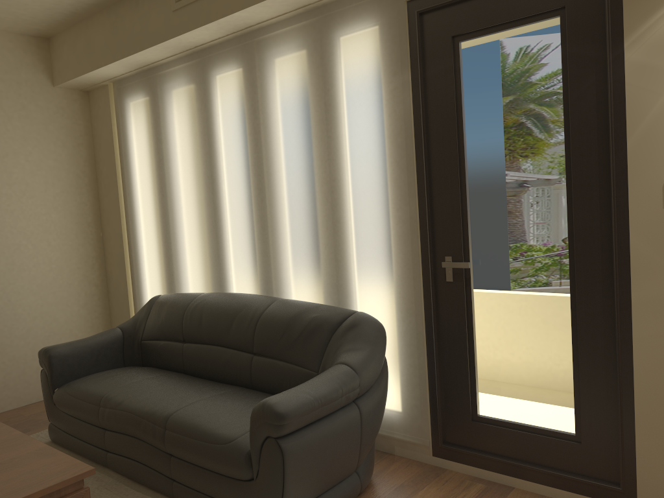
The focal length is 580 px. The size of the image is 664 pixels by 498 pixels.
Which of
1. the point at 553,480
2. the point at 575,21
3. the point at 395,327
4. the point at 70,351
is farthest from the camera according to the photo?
the point at 70,351

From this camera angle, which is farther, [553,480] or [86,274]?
[86,274]

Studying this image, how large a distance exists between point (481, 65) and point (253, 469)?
84.7 inches

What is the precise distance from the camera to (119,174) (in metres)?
4.93

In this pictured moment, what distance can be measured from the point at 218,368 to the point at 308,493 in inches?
47.4

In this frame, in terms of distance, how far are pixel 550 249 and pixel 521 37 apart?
0.99m

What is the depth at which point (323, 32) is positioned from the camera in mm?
3299

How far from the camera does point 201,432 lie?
107 inches

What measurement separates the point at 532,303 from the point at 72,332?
12.9 ft

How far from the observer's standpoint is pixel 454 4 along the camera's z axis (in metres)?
2.81

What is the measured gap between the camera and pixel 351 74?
320 cm

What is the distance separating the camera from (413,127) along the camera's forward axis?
9.86ft

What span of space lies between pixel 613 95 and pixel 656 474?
5.24 feet

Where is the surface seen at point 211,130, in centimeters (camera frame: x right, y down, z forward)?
(-84, -83, 402)

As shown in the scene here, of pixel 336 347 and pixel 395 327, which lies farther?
pixel 395 327

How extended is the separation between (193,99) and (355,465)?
2.73 meters

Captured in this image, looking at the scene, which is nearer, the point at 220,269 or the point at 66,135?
the point at 220,269

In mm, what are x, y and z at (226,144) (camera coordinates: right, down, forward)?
(-722, -713, 3938)

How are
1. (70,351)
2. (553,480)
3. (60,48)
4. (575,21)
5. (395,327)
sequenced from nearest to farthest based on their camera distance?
1. (575,21)
2. (553,480)
3. (395,327)
4. (70,351)
5. (60,48)

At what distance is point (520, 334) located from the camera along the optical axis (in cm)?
280

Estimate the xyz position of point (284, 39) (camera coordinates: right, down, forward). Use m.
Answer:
(-0.29, -1.27, 3.50)

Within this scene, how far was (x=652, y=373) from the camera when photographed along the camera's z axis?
94.3 inches

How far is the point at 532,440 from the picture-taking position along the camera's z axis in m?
2.78
